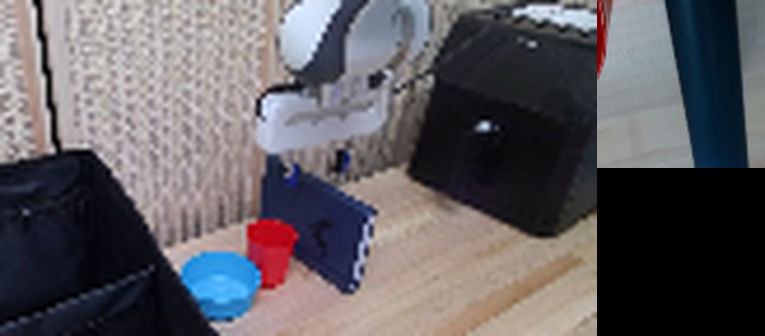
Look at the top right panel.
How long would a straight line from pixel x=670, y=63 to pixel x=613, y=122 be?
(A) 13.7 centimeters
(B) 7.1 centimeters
(B)
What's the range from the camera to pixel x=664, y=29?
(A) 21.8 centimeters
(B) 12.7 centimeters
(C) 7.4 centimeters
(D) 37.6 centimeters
(A)
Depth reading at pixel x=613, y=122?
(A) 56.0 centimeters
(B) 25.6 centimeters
(B)
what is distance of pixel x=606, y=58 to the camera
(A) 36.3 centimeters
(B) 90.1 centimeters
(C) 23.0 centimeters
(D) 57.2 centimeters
(C)
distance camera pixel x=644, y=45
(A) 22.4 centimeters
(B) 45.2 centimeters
(A)
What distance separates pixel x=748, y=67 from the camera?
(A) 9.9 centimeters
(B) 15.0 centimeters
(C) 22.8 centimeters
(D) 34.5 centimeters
(C)
